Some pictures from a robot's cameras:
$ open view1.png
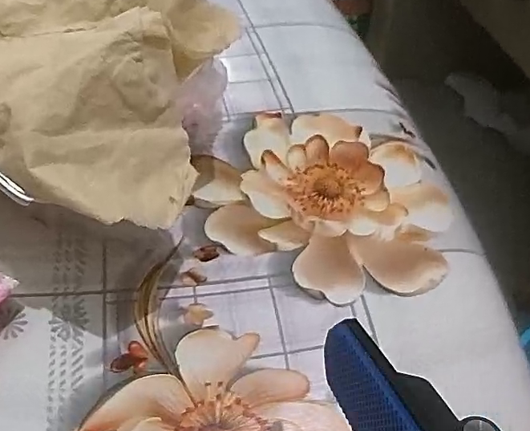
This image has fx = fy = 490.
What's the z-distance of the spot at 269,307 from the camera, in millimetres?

about 182 mm

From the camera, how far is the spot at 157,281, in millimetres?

about 184 mm

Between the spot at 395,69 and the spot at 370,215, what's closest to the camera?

the spot at 370,215

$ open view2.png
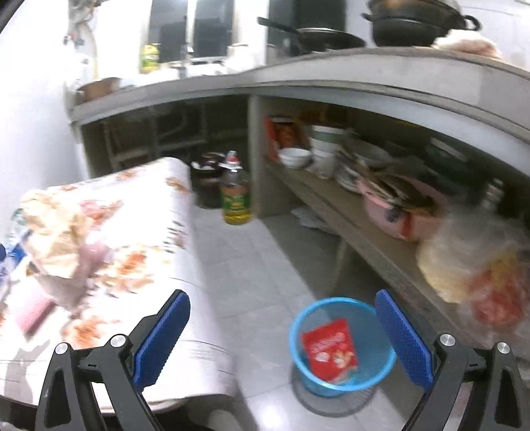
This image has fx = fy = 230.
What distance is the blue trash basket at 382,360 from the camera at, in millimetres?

about 413 mm

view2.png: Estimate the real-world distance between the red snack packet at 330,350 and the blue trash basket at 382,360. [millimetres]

about 151 mm

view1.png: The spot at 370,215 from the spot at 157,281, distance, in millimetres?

about 96 mm

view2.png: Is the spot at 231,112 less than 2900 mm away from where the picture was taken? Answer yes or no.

yes

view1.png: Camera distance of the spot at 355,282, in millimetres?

about 192 mm

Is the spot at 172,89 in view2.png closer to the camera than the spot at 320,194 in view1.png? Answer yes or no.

no

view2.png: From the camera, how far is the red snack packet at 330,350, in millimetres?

about 517 mm

